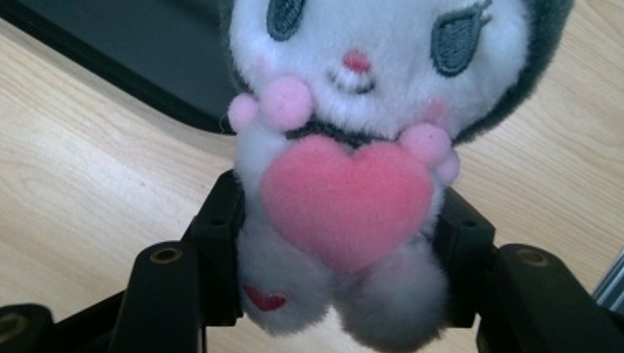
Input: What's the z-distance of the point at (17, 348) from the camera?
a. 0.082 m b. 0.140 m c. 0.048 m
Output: c
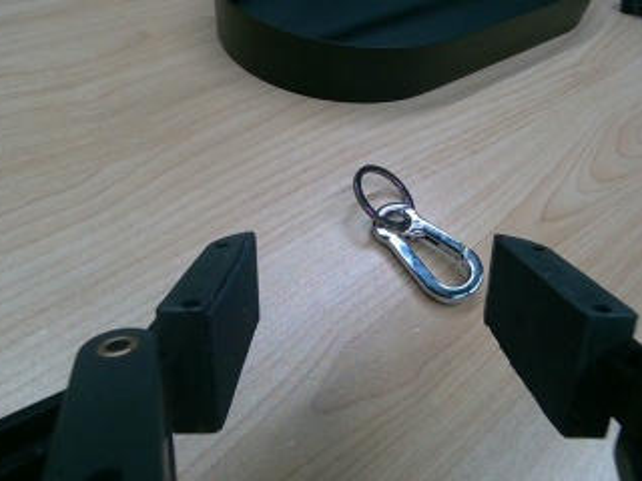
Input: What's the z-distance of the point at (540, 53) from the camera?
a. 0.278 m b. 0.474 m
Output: a
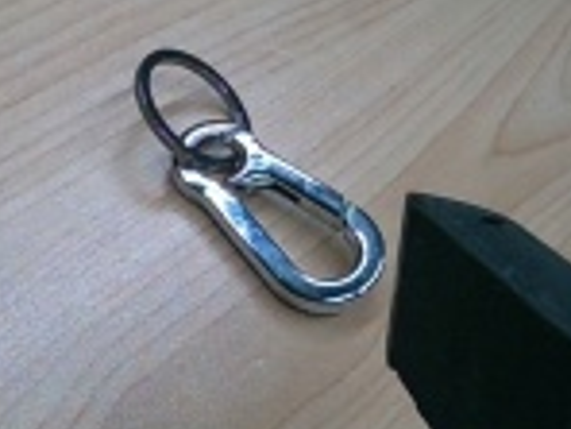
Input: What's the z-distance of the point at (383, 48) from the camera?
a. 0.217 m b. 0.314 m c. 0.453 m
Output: a
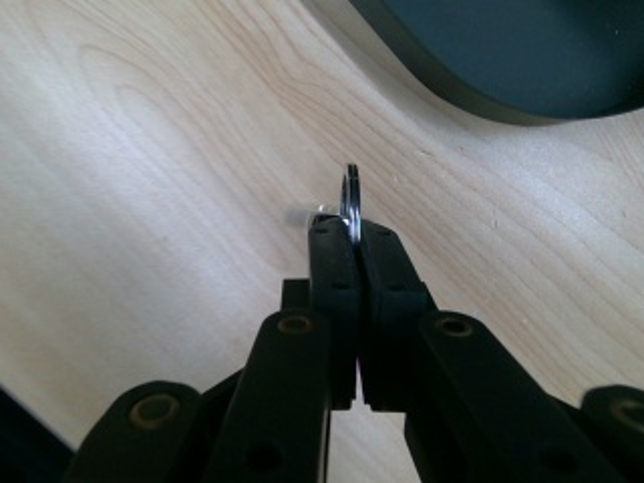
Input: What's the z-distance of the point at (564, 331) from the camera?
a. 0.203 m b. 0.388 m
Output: a
